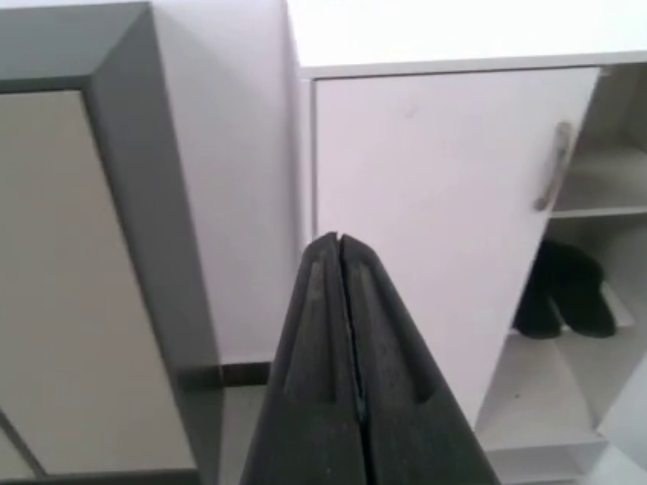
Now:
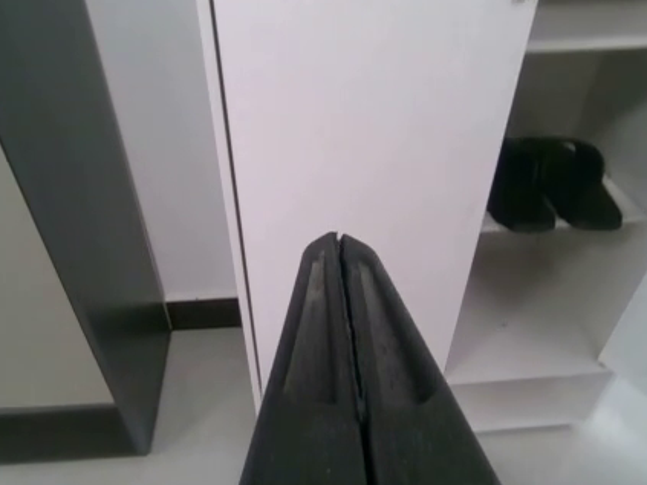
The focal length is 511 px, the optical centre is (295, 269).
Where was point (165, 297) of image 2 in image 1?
[222, 360]
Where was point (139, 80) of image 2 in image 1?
[218, 202]
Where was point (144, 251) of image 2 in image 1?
[210, 329]
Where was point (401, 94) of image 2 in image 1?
[449, 269]
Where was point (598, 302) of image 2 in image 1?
[597, 382]
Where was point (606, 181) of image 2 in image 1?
[604, 290]
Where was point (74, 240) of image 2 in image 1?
[180, 352]
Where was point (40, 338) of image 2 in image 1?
[147, 425]
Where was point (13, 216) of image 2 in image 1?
[146, 348]
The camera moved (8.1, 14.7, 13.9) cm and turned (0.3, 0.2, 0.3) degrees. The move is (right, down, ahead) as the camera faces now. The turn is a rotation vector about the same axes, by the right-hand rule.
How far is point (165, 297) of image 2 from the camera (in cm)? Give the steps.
Same point in image 1: (222, 360)
Lens distortion: small
Without the rotation = (222, 360) rotated by (-0.3, -0.2, -0.3) degrees = (221, 363)
Shift in y = 363 - 297 = 66 px
Pixels from centre = 363 - 269 = 94 px
Depth = (focal length * move down - pixels from centre * move ahead) / shift = (511 * 14.7 - 94 * 13.9) / 66 = (7511.7 - 1306.6) / 66 = 6205.1 / 66 = 94.0 cm
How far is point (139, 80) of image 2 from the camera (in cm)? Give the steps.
Same point in image 1: (218, 202)
Lens distortion: small
Without the rotation = (218, 202) rotated by (-0.3, -0.2, -0.3) degrees = (216, 205)
Shift in y = 205 - 80 = 125 px
Pixels from centre = 205 - 269 = -64 px
Depth = (focal length * move down - pixels from centre * move ahead) / shift = (511 * 14.7 - (-64) * 13.9) / 125 = (7511.7 - (-889.6)) / 125 = 8401.3 / 125 = 67.2 cm
